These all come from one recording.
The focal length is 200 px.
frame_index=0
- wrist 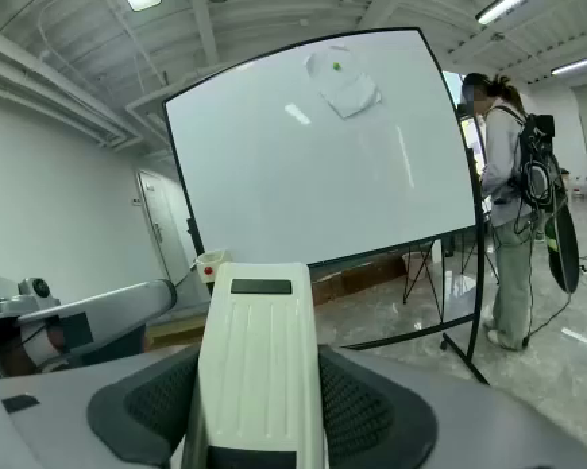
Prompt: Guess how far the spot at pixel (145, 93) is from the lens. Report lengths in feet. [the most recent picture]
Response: 5.8 feet from the camera.

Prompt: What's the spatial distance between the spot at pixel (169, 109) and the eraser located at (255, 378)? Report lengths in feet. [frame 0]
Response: Just about 3.8 feet.

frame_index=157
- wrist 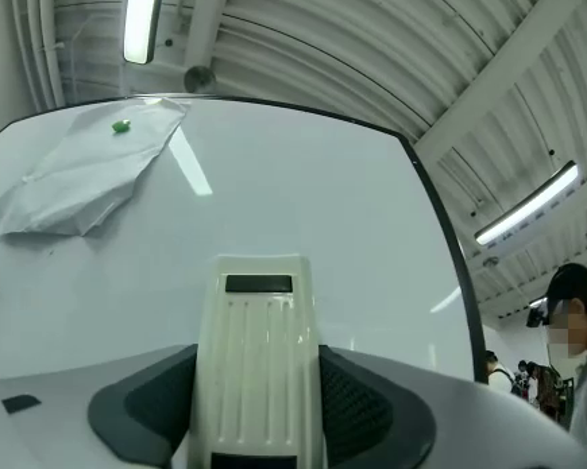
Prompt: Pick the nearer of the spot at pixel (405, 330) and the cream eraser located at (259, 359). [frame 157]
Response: That would be the cream eraser located at (259, 359).

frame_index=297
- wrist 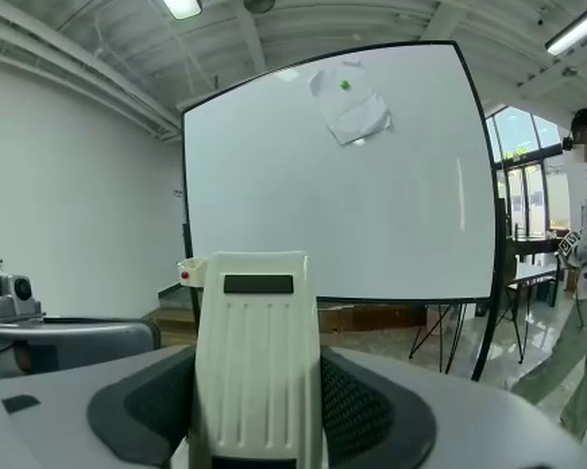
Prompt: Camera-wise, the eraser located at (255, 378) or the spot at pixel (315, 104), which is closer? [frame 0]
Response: It's the eraser located at (255, 378).

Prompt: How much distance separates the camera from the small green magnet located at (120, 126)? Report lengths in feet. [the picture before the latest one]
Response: It's about 0.7 feet away.

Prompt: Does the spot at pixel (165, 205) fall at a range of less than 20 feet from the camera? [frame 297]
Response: Yes

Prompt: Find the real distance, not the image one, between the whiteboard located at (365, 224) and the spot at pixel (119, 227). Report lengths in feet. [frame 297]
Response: I get 8.8 feet.

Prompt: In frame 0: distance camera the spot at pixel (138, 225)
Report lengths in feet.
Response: 8.9 feet from the camera.

